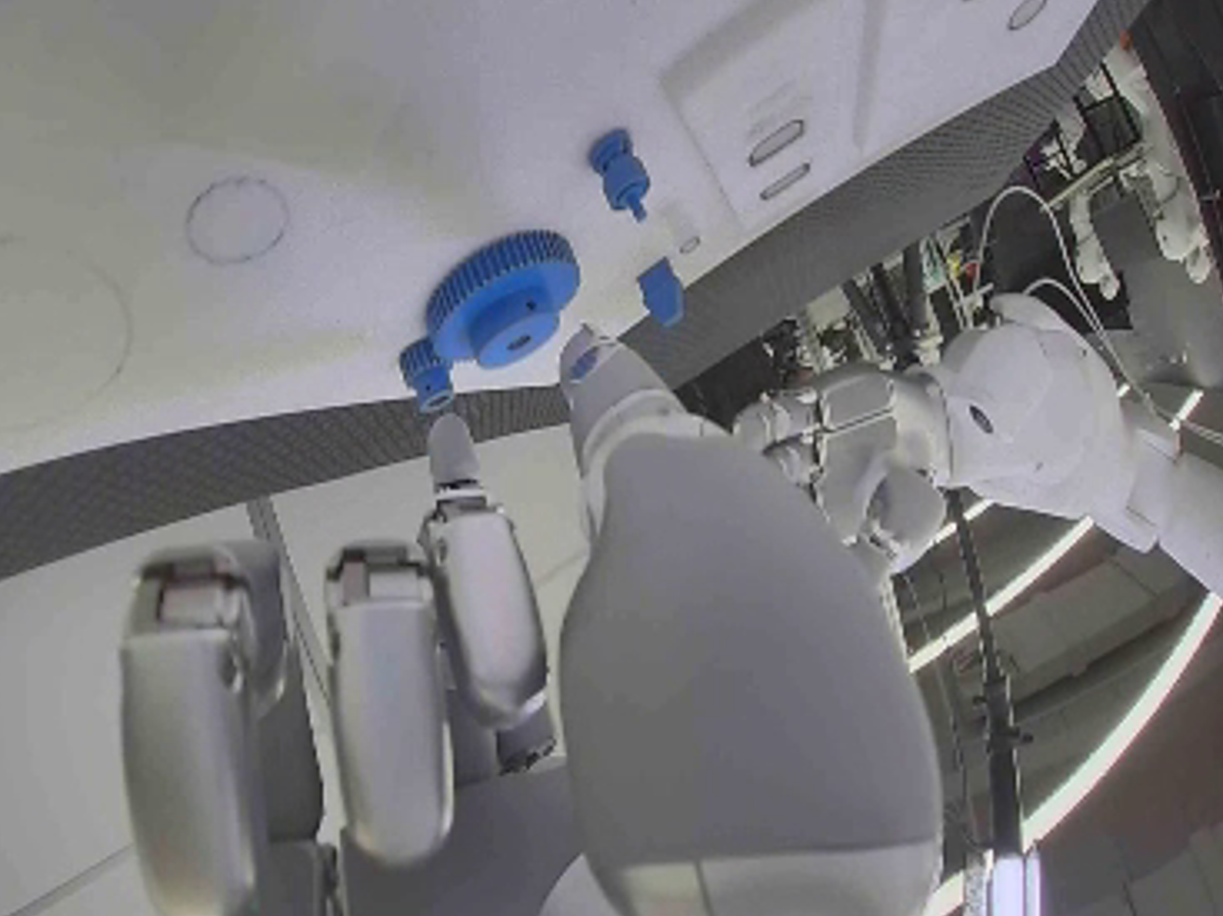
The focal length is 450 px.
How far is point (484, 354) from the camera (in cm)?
16.7
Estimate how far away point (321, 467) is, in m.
0.266
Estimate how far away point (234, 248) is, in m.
0.084
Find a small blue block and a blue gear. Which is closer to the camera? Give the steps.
Small blue block: at (661, 288), depth ~ 22.0 cm
Blue gear: at (504, 301), depth ~ 15.5 cm
Comparison: 15.5 < 22.0
Answer: blue gear
